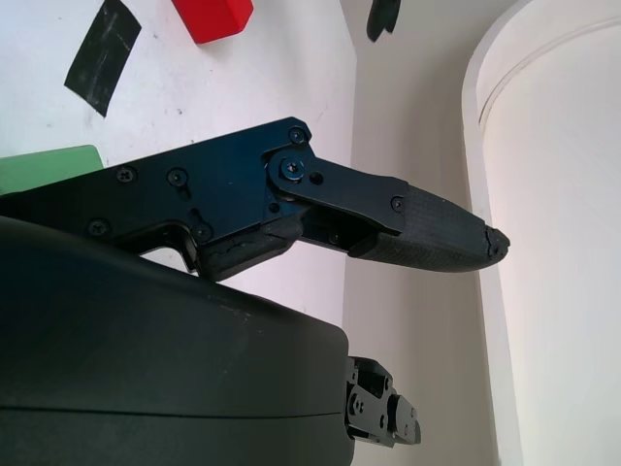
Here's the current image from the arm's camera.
> Tell me if the green block located at x=48, y=165 is nearer to the camera than 100 mm.
Nope.
> what is distance of the spot at pixel x=108, y=120 to the camera
245 mm.
> I want to know how far the spot at pixel x=212, y=89 is from the camera.
359 mm.
> Which of these is closer to the viewer: the spot at pixel x=182, y=93 or the spot at pixel x=577, y=58?
The spot at pixel x=182, y=93.
> Of the two, the spot at pixel x=434, y=158 and the spot at pixel x=604, y=314, which one is farther back?
The spot at pixel x=434, y=158.
> What depth would a depth sensor at the camera report for the spot at pixel x=145, y=48?
279 mm.
> Estimate the distance that separates the green block located at x=48, y=165 and the spot at pixel x=145, y=48.
162 mm.
> How far from the spot at pixel x=604, y=314 is the spot at pixel x=108, y=120?
758 mm.
